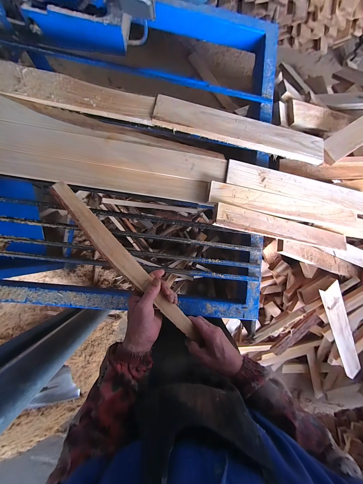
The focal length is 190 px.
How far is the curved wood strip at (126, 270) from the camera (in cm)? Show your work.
Opposite edges: (52, 185), (193, 340)
Physical span ≈ 41.3 cm
Apparent span = √((193 − 52)² + (340 − 185)²) = 210 px
Depth = focal length × physical span / apparent span = 190 × 41.3 / 210 = 37.4 cm
